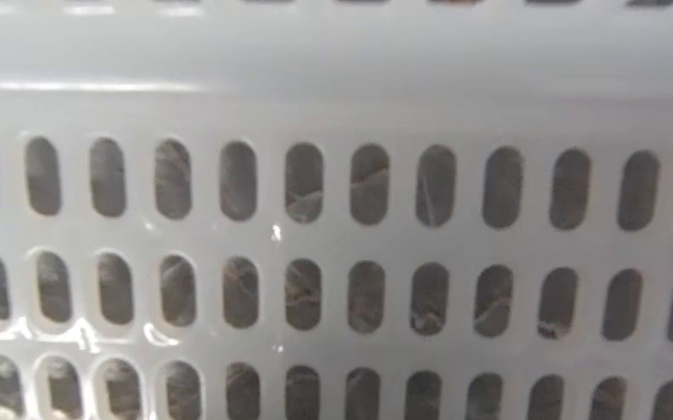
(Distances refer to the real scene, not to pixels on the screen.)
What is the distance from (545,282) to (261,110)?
47mm

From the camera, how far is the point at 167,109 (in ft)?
0.267

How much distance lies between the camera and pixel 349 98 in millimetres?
80

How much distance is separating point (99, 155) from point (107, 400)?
3.7 centimetres

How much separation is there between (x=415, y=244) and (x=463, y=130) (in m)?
0.016

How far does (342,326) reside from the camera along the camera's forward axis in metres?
0.086

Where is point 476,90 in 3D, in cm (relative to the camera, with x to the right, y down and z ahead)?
(1.9, -1.5, 7.9)

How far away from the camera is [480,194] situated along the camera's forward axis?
3.23 inches

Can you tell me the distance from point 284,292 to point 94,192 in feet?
0.101

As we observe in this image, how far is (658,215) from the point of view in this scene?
0.082 metres

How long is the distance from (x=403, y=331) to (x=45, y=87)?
60 millimetres

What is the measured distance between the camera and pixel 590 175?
0.266ft

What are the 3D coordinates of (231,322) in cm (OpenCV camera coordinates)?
(-1.6, 1.6, 8.7)

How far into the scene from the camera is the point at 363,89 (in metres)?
0.080

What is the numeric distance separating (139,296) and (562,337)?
6.4 cm

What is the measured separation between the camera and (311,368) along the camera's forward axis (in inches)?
3.47

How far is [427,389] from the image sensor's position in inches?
3.48

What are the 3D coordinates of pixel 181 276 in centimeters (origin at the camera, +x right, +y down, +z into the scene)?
(-2.3, 1.0, 8.7)
